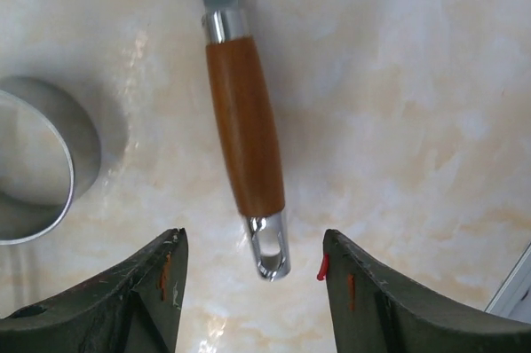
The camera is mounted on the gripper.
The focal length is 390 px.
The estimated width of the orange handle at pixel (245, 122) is 0.9 inches.
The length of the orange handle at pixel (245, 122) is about 3.0 inches.
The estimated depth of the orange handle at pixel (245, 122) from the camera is 6.4 inches.
